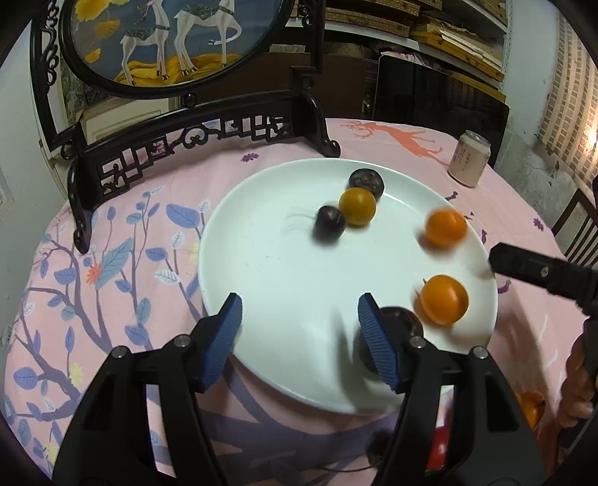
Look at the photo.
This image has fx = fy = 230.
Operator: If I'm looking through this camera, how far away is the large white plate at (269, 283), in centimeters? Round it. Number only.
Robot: 17
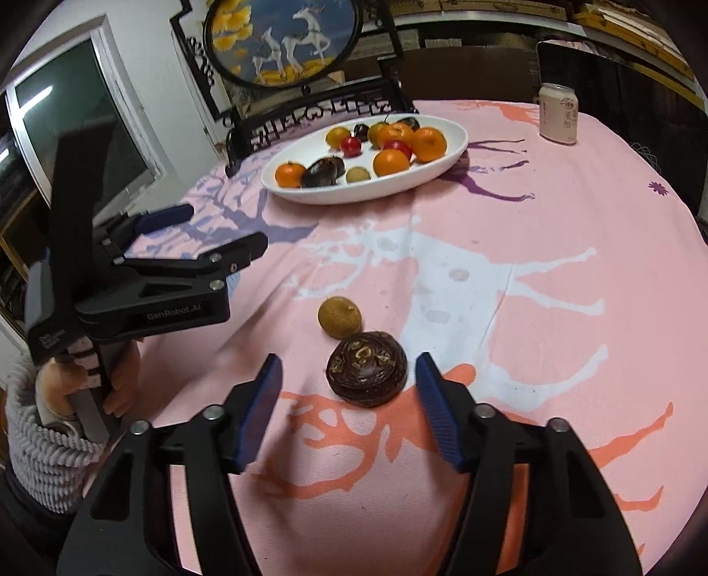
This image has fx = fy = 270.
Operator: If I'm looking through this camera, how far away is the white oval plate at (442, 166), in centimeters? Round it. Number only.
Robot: 22
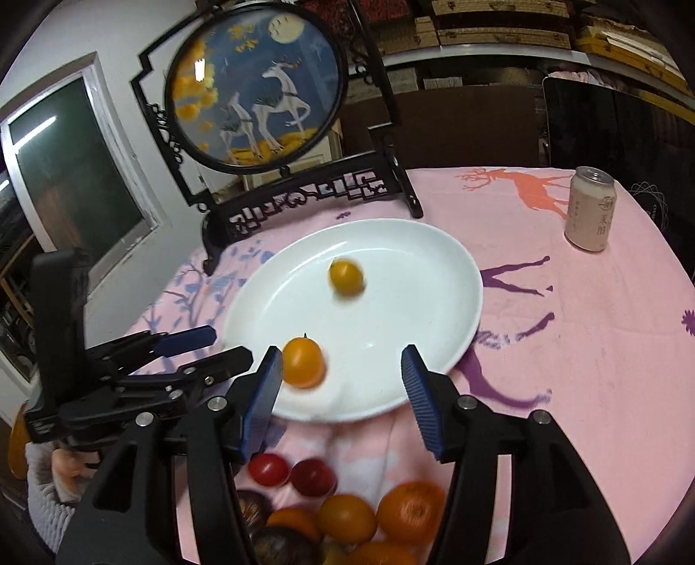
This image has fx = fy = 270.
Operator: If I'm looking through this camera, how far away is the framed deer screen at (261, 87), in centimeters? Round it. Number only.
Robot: 31
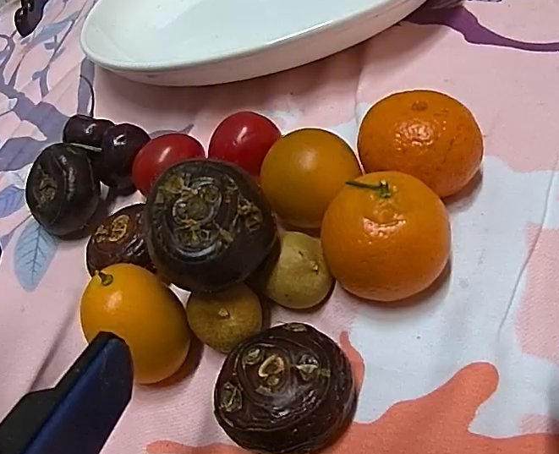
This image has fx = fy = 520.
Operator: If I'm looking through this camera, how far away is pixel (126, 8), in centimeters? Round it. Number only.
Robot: 35
